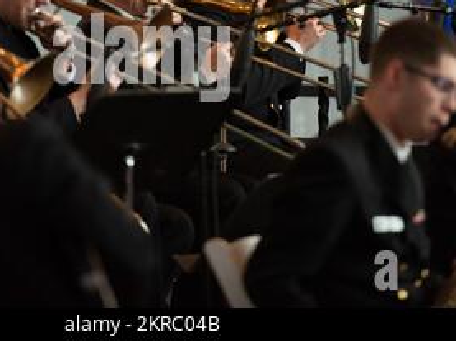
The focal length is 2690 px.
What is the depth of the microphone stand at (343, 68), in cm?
907.8
